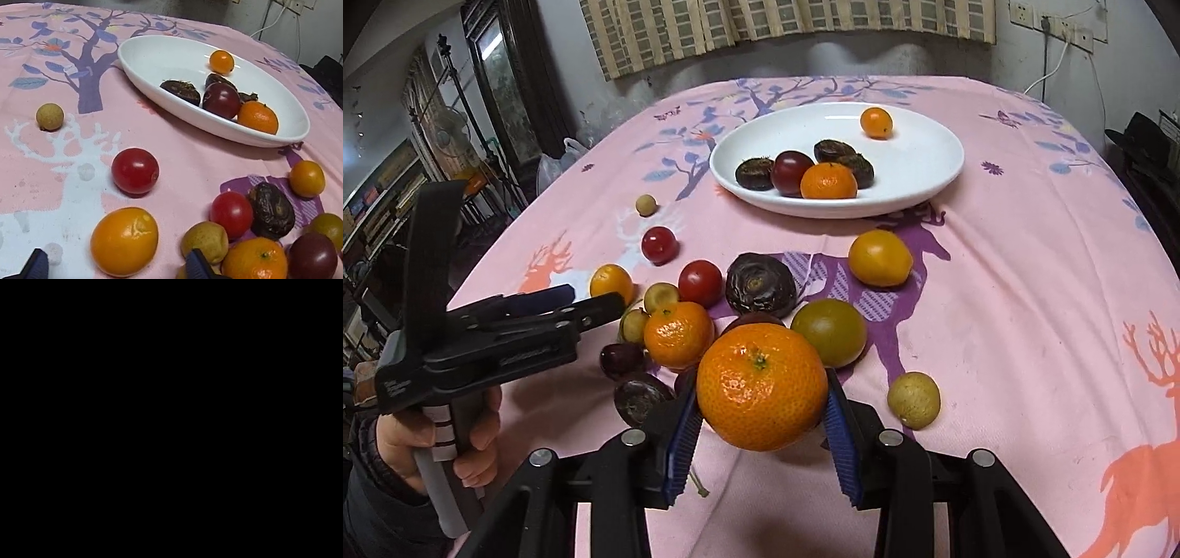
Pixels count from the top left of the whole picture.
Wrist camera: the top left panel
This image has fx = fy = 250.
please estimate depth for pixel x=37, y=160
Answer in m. 0.164 m
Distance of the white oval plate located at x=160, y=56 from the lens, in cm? 35.6 cm
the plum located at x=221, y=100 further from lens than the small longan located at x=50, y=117 Yes
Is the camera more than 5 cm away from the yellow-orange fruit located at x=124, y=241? Yes
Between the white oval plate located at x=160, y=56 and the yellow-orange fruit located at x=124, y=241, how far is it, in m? 0.300 m
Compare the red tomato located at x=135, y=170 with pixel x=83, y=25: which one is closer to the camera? The red tomato located at x=135, y=170
